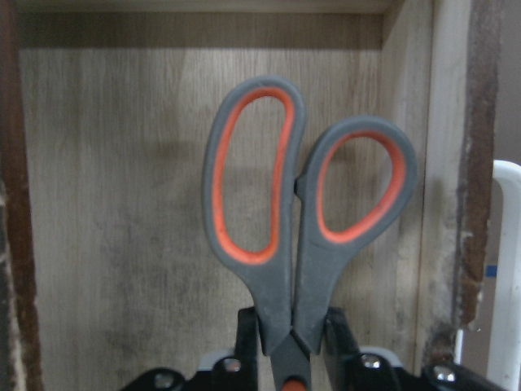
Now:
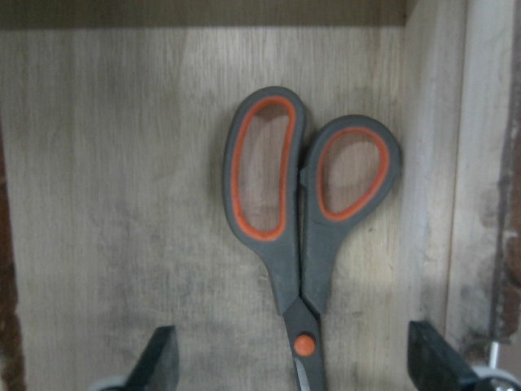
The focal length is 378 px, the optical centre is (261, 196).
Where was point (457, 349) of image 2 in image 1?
[427, 337]
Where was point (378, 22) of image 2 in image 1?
[357, 46]
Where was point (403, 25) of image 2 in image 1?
[380, 49]
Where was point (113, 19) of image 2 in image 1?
[118, 40]
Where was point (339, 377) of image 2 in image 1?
[323, 369]
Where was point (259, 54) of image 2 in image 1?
[251, 73]
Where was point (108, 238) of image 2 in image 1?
[111, 240]
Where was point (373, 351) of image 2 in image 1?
hidden
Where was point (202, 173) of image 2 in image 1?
[198, 181]
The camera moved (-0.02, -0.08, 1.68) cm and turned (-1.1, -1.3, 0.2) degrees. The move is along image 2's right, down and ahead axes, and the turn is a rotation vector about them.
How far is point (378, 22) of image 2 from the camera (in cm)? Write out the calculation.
Same point in image 1: (357, 46)
Lens distortion: small
Corrected for the turn = (357, 46) rotated by (1.1, 1.3, -0.2) degrees = (366, 36)
Disparity in y = 36 − 22 = 14 px
Pixels from centre = 36 − 196 = -160 px
Depth = (focal length × move down − pixels from centre × move ahead) / disparity = (378 × (-0.08) − (-160) × 1.68) / 14 = (-30.24 − (-268.8)) / 14 = 238.56 / 14 = 17.0 cm
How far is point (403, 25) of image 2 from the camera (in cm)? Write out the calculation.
Same point in image 1: (380, 49)
Lens distortion: small
Corrected for the turn = (380, 49) rotated by (1.1, 1.3, -0.2) degrees = (390, 39)
Disparity in y = 39 − 25 = 14 px
Pixels from centre = 39 − 196 = -157 px
Depth = (focal length × move down − pixels from centre × move ahead) / disparity = (378 × (-0.08) − (-157) × 1.68) / 14 = (-30.24 − (-263.76)) / 14 = 233.52 / 14 = 16.7 cm
